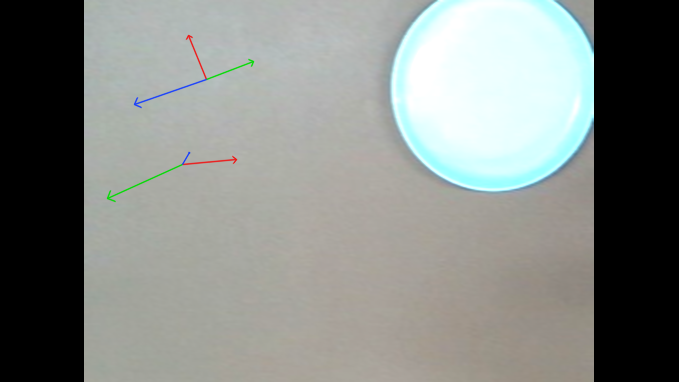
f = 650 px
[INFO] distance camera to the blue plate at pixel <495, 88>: 23.2 in
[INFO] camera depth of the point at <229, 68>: 25.3 in
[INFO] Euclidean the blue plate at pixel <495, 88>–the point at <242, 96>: 9.4 in
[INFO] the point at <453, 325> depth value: 25.0 in
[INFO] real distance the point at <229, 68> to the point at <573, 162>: 13.2 in
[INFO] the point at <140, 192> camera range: 26.7 in
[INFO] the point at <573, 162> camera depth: 23.3 in
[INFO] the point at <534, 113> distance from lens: 23.0 in
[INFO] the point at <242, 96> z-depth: 25.4 in
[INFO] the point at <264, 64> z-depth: 25.1 in
